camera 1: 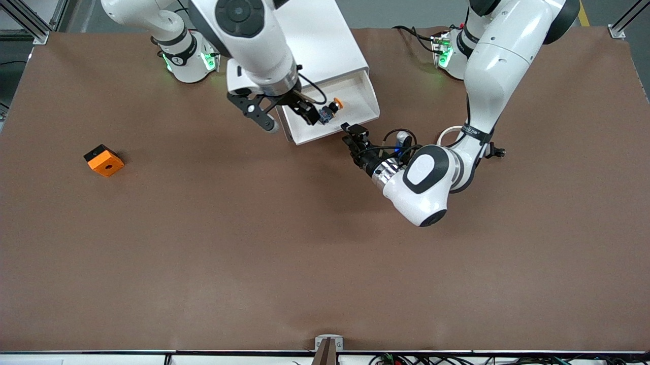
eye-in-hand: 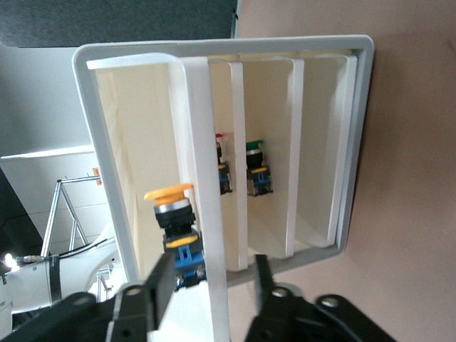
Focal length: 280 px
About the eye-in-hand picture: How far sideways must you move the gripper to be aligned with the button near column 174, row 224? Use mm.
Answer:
Just about 34 mm left.
